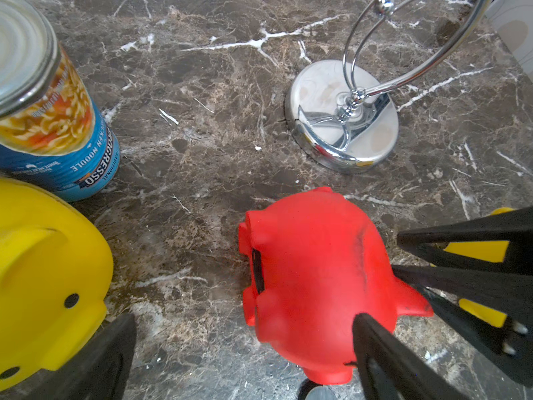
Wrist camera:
tip-to-yellow piggy bank seen at <1, 276> offset:
103 millimeters to the left, 17 millimeters up and 9 millimeters forward
the tin can seen at <30, 104> horizontal side vs hand:
left
Camera frame vertical offset sign from the gripper axis for the tin can seen at <30, 104>:
up
